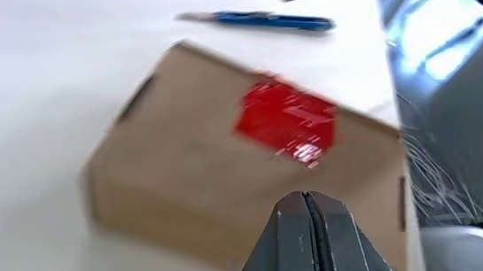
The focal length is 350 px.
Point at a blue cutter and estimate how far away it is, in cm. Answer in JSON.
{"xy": [267, 21], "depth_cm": 29.3}
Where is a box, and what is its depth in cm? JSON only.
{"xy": [222, 166], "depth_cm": 15.5}
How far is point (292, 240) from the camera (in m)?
0.07
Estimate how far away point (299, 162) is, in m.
0.17
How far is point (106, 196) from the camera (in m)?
0.15
